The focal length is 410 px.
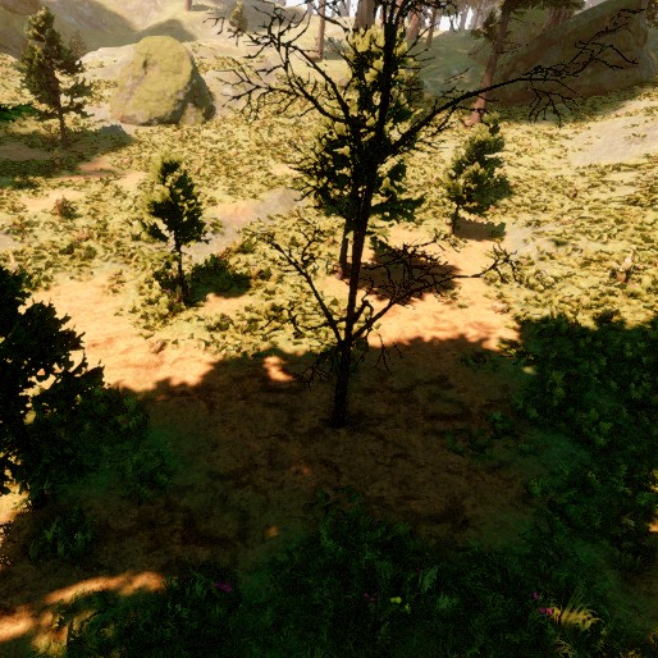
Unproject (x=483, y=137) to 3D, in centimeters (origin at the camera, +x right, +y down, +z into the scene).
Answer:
(503, -629, 1319)

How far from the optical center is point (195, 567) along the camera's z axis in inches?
194

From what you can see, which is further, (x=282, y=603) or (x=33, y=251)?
(x=33, y=251)

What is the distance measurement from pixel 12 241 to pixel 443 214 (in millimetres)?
15000

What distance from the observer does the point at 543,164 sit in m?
20.3

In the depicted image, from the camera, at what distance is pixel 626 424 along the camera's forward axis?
6.94 m

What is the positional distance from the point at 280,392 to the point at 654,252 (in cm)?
1120

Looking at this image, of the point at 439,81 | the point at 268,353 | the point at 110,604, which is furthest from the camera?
the point at 439,81

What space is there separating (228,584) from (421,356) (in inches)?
230

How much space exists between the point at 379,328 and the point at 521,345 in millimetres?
3147

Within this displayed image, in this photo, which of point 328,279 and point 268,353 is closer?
point 268,353

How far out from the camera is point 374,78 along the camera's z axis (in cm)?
884

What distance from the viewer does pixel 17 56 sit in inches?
1285

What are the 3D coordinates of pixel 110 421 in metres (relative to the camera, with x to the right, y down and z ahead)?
(-3.53, 1.48, 6.59)

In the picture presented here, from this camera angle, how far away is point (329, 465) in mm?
6414

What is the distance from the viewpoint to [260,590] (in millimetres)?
4698

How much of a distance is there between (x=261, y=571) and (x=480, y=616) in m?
2.37

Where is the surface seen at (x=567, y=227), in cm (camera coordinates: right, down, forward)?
(768, -333, 1333)

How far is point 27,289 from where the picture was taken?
10.5 metres

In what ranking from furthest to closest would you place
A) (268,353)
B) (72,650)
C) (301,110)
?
(301,110)
(268,353)
(72,650)

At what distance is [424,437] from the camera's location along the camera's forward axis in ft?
23.0

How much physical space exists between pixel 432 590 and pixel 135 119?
2679cm
